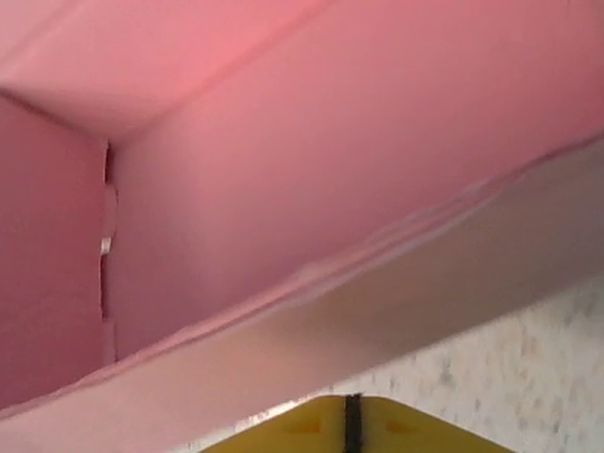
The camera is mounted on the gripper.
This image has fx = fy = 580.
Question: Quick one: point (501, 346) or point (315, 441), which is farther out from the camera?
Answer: point (501, 346)

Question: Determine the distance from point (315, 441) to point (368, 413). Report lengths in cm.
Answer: 1.1

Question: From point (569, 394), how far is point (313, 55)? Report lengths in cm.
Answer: 10.4

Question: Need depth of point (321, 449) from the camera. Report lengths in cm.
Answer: 7.3

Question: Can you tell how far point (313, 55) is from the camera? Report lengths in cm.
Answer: 14.9

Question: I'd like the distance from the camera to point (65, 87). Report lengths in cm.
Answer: 16.2

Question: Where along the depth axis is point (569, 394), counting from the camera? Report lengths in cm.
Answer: 13.1

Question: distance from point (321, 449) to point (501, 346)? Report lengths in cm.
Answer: 8.0

